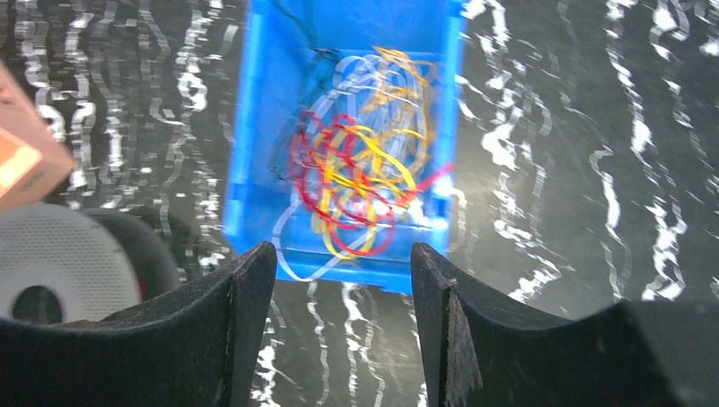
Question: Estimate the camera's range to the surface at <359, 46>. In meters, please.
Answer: ~0.340 m

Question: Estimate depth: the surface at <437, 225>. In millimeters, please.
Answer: ~241 mm

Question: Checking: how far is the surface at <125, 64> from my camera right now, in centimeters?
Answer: ~39.9 cm

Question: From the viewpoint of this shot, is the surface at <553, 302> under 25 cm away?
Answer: no

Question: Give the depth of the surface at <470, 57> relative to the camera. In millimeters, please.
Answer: ~356 mm

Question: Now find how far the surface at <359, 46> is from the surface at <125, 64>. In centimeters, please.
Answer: ~26.4 cm

